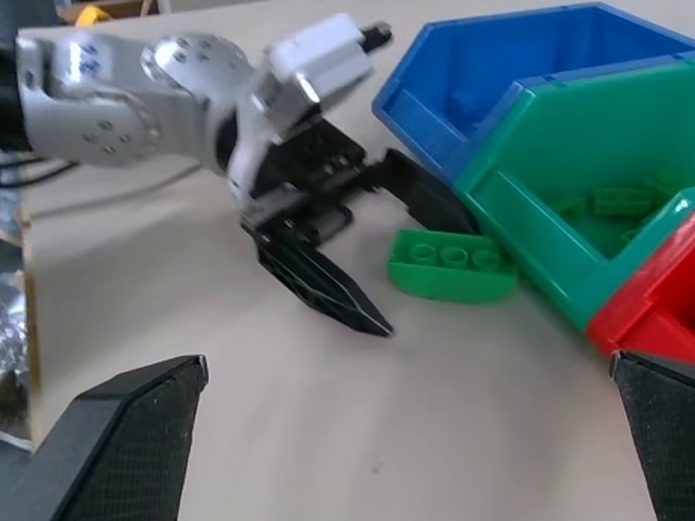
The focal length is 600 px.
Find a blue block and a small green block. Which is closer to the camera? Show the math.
Blue block: at (467, 69), depth ≈ 40.0 cm
Small green block: at (610, 201), depth ≈ 33.0 cm
Depths: 33.0 < 40.0
Closer: small green block
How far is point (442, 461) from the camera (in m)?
0.226
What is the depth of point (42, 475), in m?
0.061
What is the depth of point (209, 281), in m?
0.308
